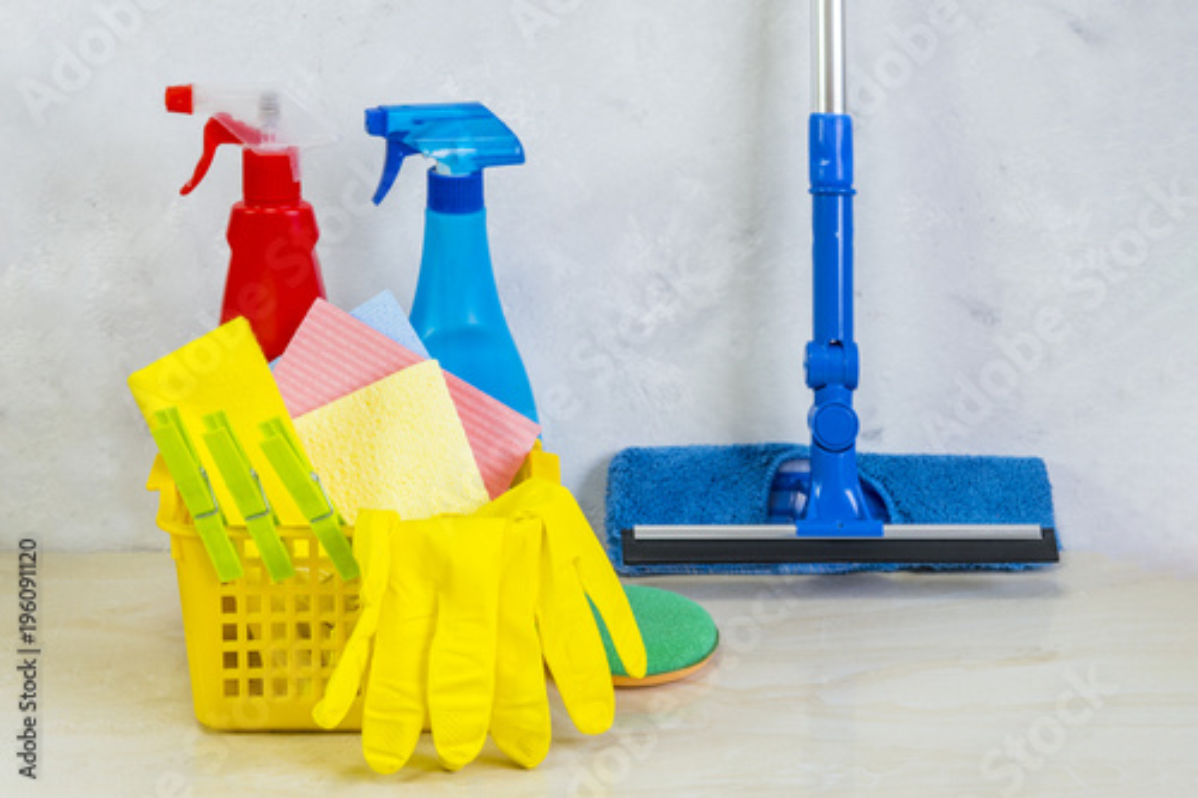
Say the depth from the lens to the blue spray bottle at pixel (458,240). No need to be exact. It's about 51 inches away.
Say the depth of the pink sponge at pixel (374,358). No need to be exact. It's about 49 inches away.
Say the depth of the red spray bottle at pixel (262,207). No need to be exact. It's about 50 inches away.
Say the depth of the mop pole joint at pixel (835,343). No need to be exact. It's about 54 inches away.
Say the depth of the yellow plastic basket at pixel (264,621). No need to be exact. It's about 46 inches away.
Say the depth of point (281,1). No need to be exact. It's about 54 inches away.
